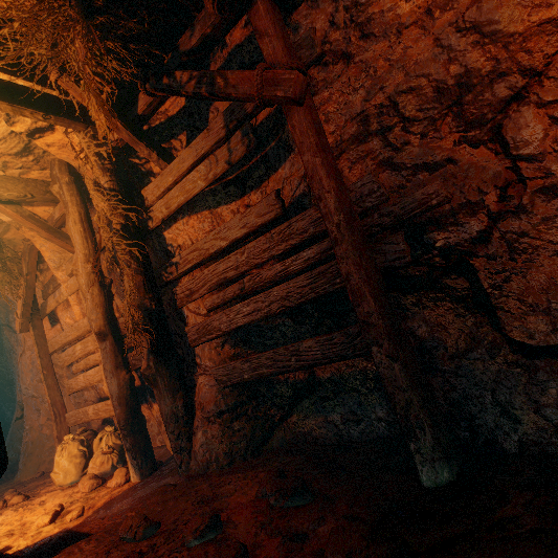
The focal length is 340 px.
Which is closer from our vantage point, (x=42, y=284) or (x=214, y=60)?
(x=214, y=60)

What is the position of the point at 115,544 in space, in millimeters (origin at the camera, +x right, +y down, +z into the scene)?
(-1224, 1995, 2534)

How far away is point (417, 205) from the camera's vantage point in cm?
230

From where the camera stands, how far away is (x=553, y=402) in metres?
2.03

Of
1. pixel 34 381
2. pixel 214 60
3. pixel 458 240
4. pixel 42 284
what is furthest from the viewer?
pixel 34 381

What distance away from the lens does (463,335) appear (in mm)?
2411

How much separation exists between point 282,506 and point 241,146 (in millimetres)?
3004

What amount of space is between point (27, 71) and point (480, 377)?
15.4ft

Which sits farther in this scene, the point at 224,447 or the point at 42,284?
the point at 42,284

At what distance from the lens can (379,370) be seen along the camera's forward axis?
224cm

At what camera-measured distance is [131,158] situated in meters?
4.29

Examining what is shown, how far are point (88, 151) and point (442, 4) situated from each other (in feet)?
12.3

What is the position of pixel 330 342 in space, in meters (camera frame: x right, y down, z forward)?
(0.42, 0.53, 2.77)

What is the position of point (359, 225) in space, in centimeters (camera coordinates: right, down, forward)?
(58, -39, 242)

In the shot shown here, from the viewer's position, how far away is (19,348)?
7.79 m

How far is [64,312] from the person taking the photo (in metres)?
6.14

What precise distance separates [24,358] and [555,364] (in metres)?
9.44

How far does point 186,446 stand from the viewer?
3.62 meters

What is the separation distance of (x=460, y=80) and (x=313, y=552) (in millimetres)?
3176

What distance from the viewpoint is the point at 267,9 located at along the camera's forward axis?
2.53 meters

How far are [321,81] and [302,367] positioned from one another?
2525mm

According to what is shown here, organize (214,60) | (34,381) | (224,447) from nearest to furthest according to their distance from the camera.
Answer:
1. (224,447)
2. (214,60)
3. (34,381)

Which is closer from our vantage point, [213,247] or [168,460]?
[213,247]
